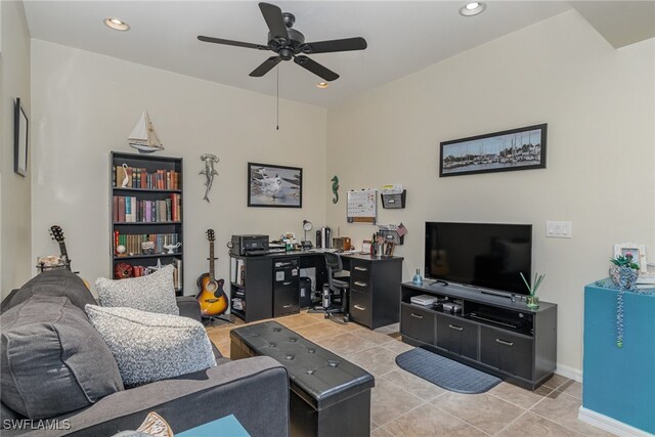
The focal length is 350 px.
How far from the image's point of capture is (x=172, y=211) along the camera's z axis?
3.88m

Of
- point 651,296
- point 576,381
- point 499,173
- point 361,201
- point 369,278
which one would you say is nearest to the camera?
point 651,296

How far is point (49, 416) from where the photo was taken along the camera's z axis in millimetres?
1021

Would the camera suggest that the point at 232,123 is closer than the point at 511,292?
No

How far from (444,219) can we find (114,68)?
3817mm

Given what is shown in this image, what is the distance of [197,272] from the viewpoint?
421 centimetres

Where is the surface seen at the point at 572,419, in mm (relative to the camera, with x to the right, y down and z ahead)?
(1529, 1251, 2184)

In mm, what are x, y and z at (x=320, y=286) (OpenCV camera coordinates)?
(-98, 996, 5160)

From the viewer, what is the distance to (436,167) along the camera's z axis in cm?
376

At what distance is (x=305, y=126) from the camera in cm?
518

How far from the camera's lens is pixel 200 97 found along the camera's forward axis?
4.23 meters

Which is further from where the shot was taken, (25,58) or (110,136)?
(110,136)

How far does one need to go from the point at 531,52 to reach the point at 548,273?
1861mm

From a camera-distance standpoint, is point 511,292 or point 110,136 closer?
point 511,292

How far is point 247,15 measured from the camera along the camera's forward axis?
283 cm

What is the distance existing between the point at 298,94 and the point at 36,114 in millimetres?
2841

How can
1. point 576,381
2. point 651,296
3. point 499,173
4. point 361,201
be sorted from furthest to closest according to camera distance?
point 361,201 → point 499,173 → point 576,381 → point 651,296

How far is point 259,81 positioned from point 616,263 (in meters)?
3.88

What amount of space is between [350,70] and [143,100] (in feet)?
7.62

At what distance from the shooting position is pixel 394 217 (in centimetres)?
423

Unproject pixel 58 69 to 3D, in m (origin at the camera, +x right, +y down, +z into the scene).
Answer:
(-2.61, -1.45, 3.40)

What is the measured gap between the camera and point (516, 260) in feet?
9.42

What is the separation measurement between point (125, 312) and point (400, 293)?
2877 mm
